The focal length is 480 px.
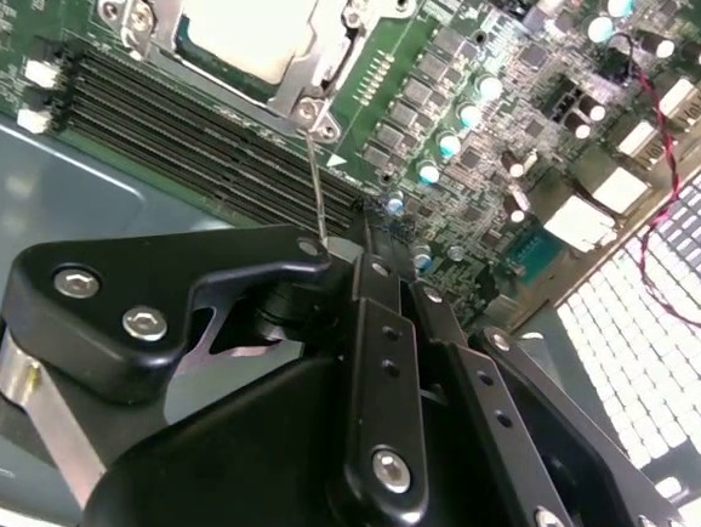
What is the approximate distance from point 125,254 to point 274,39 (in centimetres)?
12.4

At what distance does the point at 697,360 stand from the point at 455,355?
0.093 metres

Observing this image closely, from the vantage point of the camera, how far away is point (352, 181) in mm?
215

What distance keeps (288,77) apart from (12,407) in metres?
0.147

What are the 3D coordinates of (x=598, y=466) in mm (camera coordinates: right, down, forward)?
(45, 37, 87)

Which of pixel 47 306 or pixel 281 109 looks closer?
pixel 47 306

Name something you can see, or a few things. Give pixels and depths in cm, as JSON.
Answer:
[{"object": "small square silvery-grey cpu", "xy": [250, 21], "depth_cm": 17.3}]

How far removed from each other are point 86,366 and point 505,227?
195 millimetres

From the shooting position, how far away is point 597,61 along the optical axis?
0.604ft

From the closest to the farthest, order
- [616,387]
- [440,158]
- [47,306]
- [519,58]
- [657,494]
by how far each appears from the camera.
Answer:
[47,306], [657,494], [616,387], [519,58], [440,158]

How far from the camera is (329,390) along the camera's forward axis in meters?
0.082

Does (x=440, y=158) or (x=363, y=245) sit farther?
(x=440, y=158)

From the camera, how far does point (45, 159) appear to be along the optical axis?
7.81 inches

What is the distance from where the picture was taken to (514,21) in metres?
0.178

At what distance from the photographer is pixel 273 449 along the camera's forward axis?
6.6 cm

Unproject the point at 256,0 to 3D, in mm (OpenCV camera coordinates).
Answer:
(-33, -93, 169)

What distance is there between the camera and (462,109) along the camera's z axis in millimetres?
189

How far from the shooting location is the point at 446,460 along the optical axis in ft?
0.256
